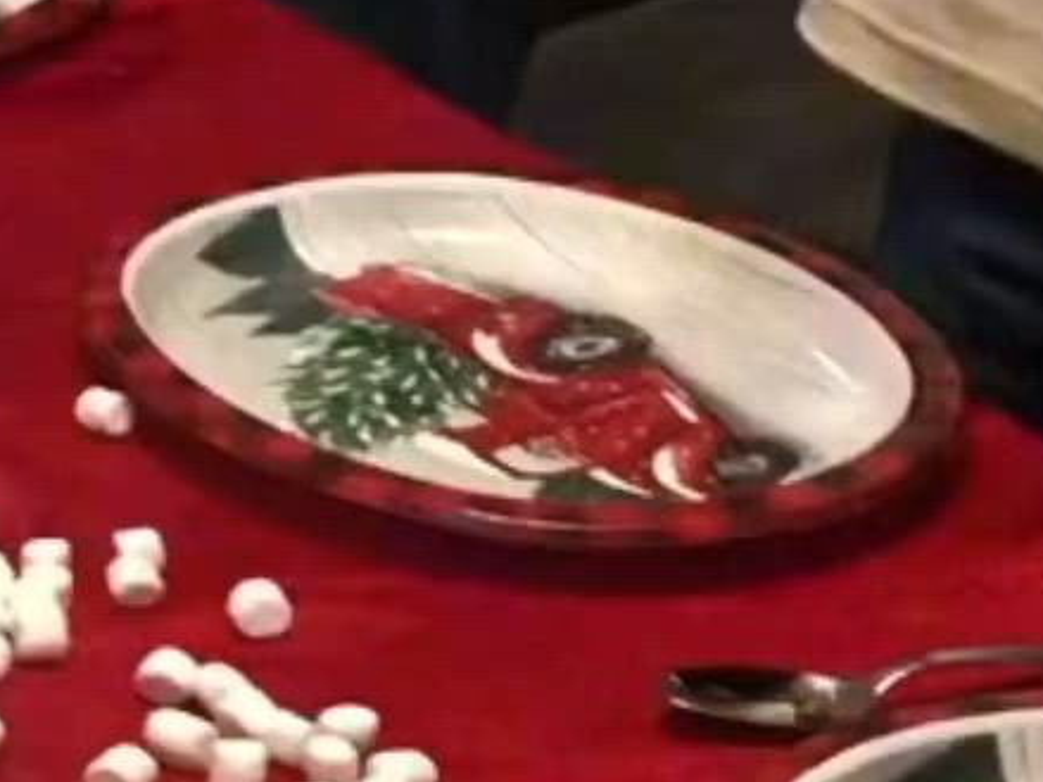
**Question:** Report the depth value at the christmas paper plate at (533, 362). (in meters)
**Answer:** 1.66

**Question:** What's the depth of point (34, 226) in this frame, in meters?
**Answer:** 1.78

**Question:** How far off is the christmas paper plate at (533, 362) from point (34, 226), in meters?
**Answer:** 0.18

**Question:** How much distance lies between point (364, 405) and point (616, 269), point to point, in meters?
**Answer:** 0.12

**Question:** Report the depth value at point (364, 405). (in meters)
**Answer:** 1.63

